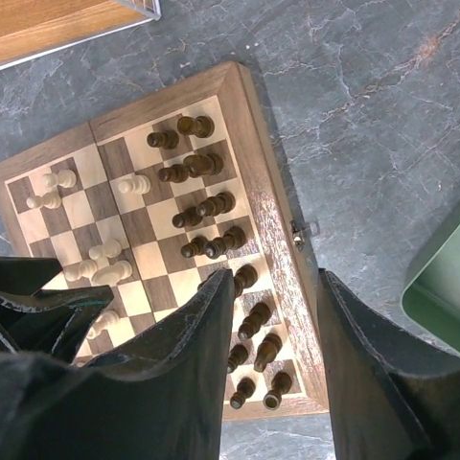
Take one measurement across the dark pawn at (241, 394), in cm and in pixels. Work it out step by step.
True size ~ 2.8 cm
Edges: (234, 409), (250, 379)
Size in pixels = sqrt((250 - 234)**2 + (409 - 379)**2) = 34 px
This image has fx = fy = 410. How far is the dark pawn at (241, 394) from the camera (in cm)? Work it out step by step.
Distance = focal length * true size / size in pixels = 410 * 2.8 / 34 = 33.8 cm
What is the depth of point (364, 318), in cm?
9.7
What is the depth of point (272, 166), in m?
0.32
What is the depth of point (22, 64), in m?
0.40
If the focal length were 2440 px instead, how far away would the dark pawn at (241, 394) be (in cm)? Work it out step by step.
Distance = focal length * true size / size in pixels = 2440 * 2.8 / 34 = 200.9 cm
